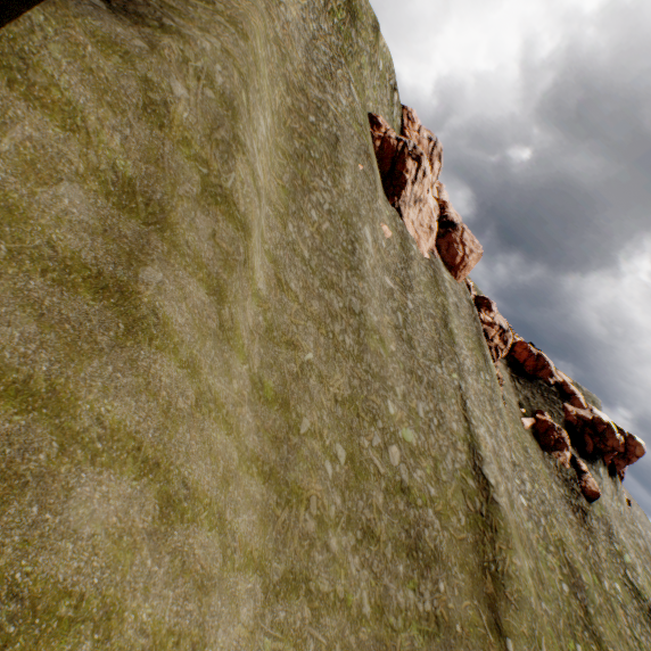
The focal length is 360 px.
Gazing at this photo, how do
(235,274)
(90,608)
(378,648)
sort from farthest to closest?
1. (378,648)
2. (235,274)
3. (90,608)

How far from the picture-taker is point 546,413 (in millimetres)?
59217

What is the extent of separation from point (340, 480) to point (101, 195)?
56.9 feet

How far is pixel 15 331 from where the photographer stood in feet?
25.5

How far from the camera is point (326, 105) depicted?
110ft

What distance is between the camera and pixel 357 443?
22.4 m

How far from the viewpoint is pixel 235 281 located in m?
14.9

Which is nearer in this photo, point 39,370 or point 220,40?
point 39,370

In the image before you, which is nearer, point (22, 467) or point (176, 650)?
point (22, 467)

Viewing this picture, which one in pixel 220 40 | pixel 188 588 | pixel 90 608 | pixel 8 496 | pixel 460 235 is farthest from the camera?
pixel 460 235

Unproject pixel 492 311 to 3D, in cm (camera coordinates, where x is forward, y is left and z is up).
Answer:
(5786, -2597, 231)

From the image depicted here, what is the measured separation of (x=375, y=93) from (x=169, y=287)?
51.7m

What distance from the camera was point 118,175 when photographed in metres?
11.0

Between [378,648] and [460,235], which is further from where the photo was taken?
[460,235]

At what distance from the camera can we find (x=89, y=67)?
34.1 feet

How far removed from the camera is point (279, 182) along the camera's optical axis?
75.8 feet

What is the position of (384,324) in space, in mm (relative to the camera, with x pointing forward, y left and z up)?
(30311, -4798, 86)

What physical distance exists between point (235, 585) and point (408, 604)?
43.3ft

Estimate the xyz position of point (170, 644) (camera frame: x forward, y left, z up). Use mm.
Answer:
(9000, 3811, -7788)

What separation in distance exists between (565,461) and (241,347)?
57.1m

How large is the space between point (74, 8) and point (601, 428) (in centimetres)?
7593

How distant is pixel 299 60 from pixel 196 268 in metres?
28.6

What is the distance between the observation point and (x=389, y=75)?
2201 inches
